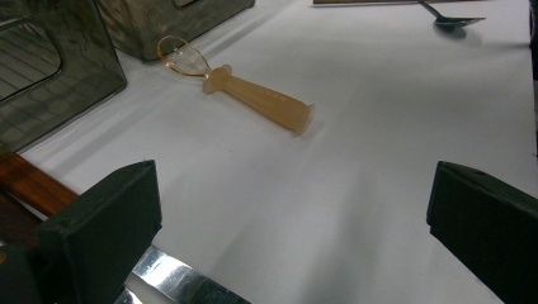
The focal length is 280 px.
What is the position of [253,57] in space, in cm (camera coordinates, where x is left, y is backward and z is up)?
(1.3, -23.0, 7.9)

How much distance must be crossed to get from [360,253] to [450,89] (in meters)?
0.166

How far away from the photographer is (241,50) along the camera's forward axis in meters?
0.236

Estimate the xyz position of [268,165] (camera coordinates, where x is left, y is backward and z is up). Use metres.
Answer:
(0.000, -0.159, -0.008)

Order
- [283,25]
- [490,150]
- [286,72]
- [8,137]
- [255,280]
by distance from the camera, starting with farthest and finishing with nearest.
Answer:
[283,25] > [286,72] > [490,150] > [8,137] > [255,280]

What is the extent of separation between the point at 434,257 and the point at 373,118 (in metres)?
0.095

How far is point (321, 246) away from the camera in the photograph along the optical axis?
5.12 inches

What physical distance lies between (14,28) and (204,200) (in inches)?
4.75

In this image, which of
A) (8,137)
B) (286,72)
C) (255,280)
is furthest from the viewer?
(286,72)

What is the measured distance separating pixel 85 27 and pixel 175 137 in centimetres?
7.9

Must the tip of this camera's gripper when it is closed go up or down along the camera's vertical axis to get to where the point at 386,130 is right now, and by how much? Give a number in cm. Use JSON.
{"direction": "up", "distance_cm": 2.1}

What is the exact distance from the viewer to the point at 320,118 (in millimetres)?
187

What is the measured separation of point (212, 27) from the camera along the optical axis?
251 millimetres

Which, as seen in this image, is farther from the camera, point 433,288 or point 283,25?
point 283,25

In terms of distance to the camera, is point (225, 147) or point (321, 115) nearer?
point (225, 147)

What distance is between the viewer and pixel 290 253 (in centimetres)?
12.7

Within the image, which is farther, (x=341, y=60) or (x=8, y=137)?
(x=341, y=60)

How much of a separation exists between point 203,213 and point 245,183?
0.090ft

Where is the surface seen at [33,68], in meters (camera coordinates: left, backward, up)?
(0.122, -0.142, 0.043)

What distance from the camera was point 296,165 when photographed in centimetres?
16.0

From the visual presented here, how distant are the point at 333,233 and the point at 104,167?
128 millimetres

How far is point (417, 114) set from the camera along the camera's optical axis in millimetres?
195

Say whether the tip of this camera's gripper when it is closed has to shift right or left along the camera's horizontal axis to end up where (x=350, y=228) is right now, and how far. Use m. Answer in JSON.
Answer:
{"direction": "right", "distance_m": 0.031}

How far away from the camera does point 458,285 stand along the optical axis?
12.2cm

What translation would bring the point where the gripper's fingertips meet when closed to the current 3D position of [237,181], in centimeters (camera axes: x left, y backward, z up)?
(2.7, -3.8, -0.9)

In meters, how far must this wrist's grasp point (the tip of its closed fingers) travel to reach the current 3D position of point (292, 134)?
0.065

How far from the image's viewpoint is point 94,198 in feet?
0.208
